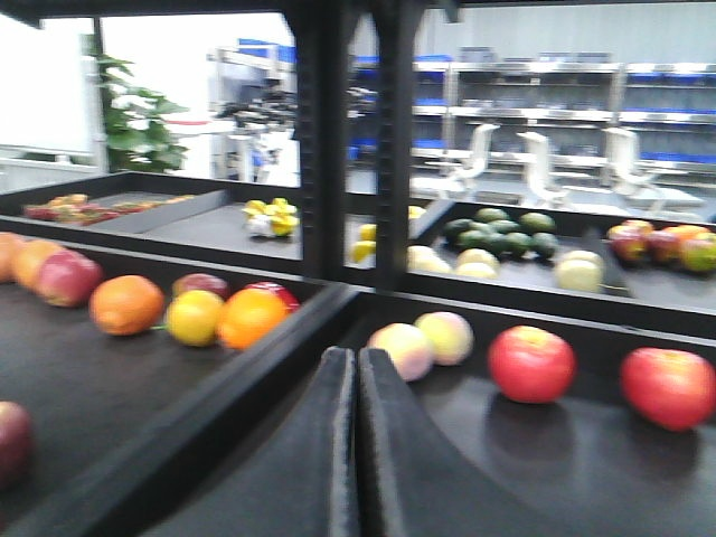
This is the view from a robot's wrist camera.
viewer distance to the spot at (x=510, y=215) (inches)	60.4
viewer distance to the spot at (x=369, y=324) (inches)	33.4
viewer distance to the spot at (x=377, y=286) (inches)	35.1
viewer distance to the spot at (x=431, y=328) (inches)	30.0
